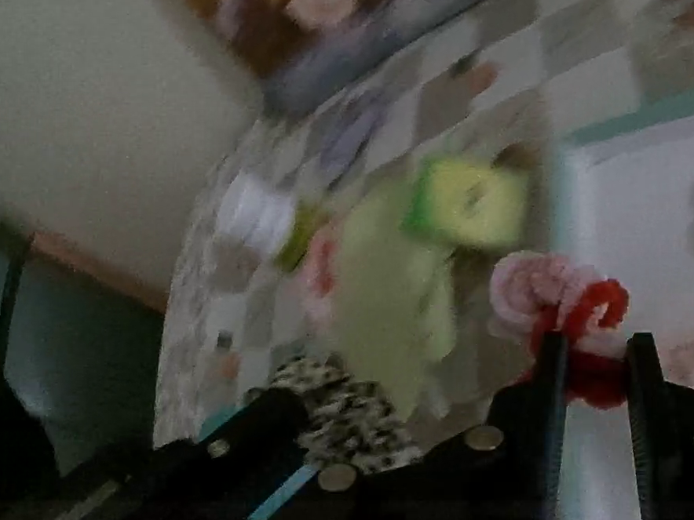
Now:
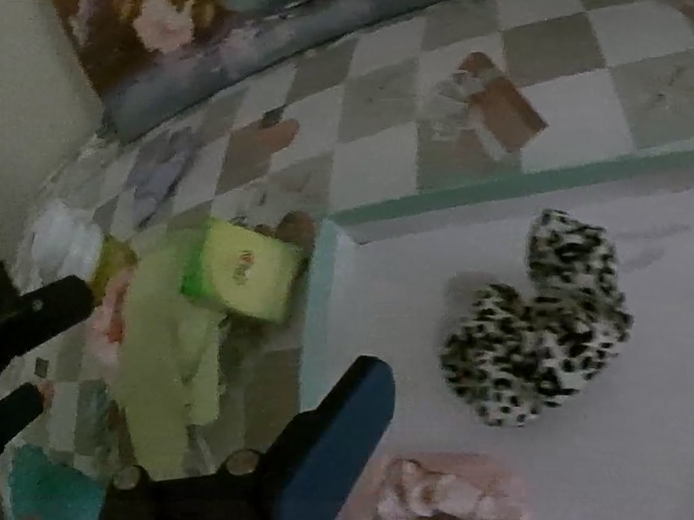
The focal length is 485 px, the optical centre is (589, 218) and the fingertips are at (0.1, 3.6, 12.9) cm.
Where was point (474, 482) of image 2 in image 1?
out of view
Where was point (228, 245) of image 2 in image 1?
[452, 182]
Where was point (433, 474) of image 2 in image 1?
out of view
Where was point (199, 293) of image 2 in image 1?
[426, 231]
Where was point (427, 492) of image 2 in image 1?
out of view
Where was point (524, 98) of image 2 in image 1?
out of view
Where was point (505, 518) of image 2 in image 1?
out of view
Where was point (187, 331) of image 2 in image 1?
[413, 270]
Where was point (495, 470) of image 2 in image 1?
out of view
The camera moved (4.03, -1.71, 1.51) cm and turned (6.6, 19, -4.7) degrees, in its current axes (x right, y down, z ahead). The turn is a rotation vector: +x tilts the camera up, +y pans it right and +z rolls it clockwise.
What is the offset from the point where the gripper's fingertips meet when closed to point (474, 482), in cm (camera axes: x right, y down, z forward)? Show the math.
In image 1: out of view, so can't triangulate
Depth by eye ~ 15.9 cm
Right of the camera ~ -4.3 cm
Down from the camera ~ 9.9 cm
From the fingertips = (right, down, depth) - fingertips = (-4.3, 9.9, 15.9) - (0.1, 3.6, 12.9) = (-4.4, 6.3, 3.0) cm
Between the fingers? no
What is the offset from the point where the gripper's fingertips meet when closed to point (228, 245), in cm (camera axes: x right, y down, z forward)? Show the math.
In image 1: (452, 182)
Lens distortion: too large to triangulate
Depth by eye ~ 20.9 cm
Right of the camera ~ -19.6 cm
Down from the camera ~ 1.5 cm
From the fingertips = (right, down, depth) - fingertips = (-19.6, 1.5, 20.9) - (0.1, 3.6, 12.9) = (-19.7, -2.1, 8.0) cm
Between the fingers? no
